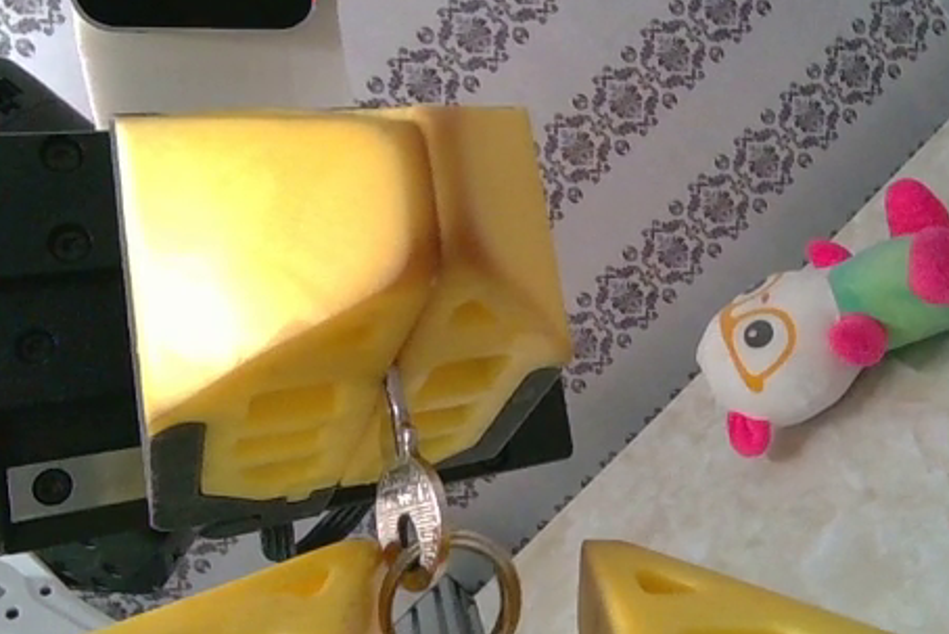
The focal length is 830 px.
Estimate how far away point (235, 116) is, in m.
0.083
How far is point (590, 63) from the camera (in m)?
0.724
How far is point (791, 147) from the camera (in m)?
0.765
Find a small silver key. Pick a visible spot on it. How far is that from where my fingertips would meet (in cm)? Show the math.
Where the fingertips would meet: pixel (484, 581), depth ≈ 9.3 cm
Small silver key: pixel (410, 496), depth ≈ 8.6 cm
Forward = object depth - fingertip depth = 8.6 - 9.3 = -0.7 cm
Right of the fingertips ≈ -0.8 cm
Down from the fingertips ≈ -1.2 cm
Total distance = √(forward² + right² + down²) = √((-0.7)² + (-0.8)² + (-1.2)²) = 1.6 cm
